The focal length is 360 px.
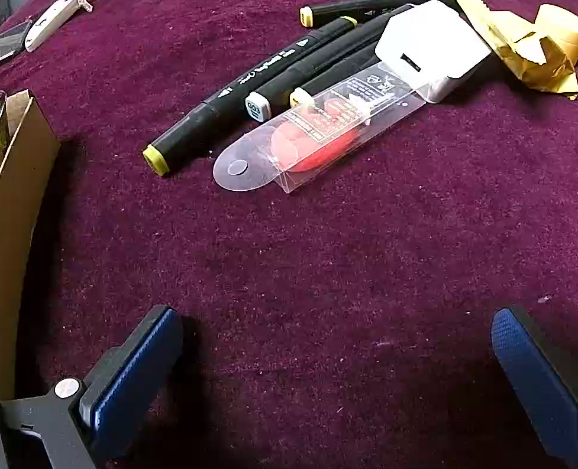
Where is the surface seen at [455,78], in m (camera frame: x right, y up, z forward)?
(0.074, 0.070, 0.141)

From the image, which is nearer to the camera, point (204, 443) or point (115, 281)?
point (204, 443)

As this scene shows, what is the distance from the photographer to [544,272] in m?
0.108

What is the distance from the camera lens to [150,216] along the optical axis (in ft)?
0.457

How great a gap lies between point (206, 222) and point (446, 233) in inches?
3.49

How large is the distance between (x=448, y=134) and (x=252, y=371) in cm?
12.6

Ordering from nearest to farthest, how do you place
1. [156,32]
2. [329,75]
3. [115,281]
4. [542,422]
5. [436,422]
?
[542,422] → [436,422] → [115,281] → [329,75] → [156,32]

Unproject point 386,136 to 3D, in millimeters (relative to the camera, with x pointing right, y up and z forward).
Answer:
(42, 42, 148)

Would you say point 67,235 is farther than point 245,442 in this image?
Yes

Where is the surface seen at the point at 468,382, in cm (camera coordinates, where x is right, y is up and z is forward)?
(5.3, -4.7, 9.5)

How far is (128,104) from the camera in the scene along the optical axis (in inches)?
7.18

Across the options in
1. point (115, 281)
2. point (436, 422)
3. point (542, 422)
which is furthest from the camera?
point (115, 281)

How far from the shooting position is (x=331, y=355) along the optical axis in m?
0.105

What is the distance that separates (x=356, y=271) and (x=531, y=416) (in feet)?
0.237

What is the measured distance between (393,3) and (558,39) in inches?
4.49

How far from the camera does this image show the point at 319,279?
119 mm

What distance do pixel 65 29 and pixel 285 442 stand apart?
0.388m

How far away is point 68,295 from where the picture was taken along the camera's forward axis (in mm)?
124

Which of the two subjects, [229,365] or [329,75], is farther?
[329,75]

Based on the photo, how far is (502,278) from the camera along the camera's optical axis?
0.110 m

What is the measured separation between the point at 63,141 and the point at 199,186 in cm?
10.3

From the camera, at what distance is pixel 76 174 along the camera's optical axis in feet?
0.519

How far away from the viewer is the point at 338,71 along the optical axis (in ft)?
0.513
